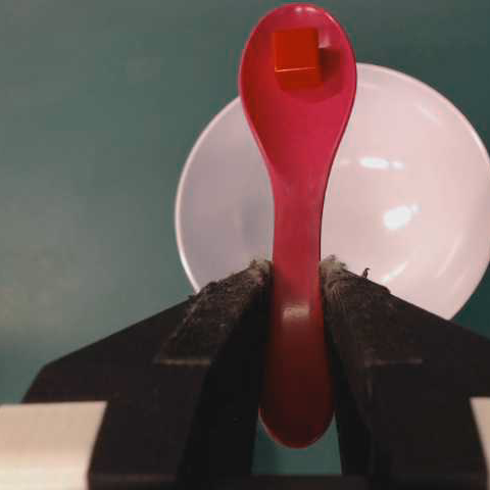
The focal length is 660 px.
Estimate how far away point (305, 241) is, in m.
0.16
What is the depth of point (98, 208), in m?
0.41
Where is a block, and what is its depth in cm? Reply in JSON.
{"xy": [297, 65], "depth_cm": 16.7}
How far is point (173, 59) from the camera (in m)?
0.43
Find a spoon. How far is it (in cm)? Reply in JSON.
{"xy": [297, 116], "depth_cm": 16.9}
